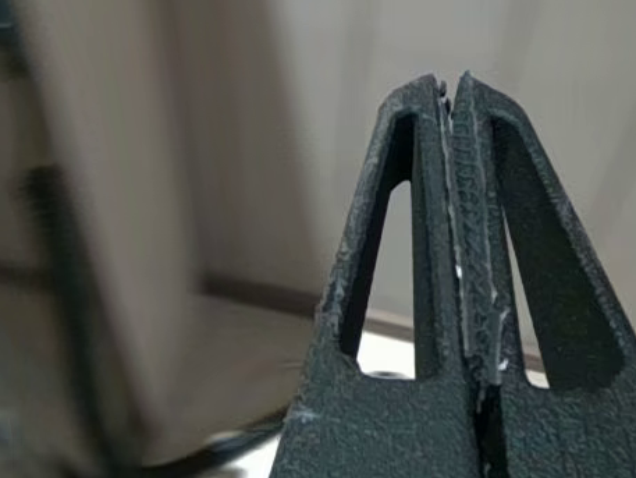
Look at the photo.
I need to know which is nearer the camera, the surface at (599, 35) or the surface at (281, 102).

the surface at (599, 35)

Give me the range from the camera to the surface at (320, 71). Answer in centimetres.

73.2 centimeters

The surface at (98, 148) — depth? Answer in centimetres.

63.6 centimeters

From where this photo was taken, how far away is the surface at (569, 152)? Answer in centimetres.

71.7 centimeters

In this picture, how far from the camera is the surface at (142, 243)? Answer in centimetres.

79.3 centimeters

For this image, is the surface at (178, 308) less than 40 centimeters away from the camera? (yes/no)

no

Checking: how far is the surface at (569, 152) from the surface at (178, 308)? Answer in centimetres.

46.5 centimeters

